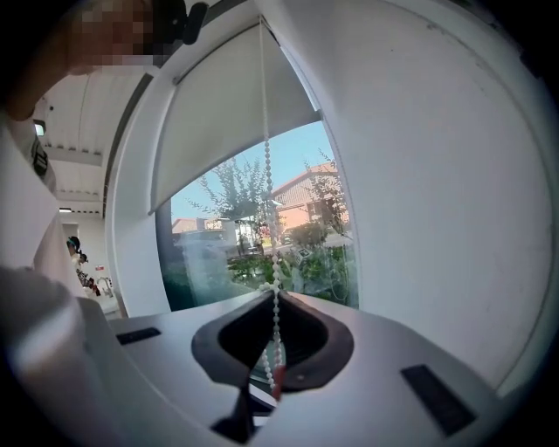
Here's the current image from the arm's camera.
In this photo, does the surface at 305,312 lie less than 0.04 meters from the point the shot was taken from? Return a boolean.
false
Is the surface at 383,322 located more distant from the camera compared to the surface at 298,311? Return a boolean.
false
Roughly how far is the surface at 248,301 from the surface at 320,302 in the actual scene? Tell me briefly.
Approximately 0.050 meters.
Give me the depth of the surface at 233,325. Tell me briefly.
Roughly 0.060 meters.
how far away is the surface at 307,318 from the camera in this shot
Tell me briefly.
Roughly 0.070 meters from the viewpoint.
At what distance from the camera does the surface at 320,302 appear? Answer in a sentence.
The depth is 0.080 meters.
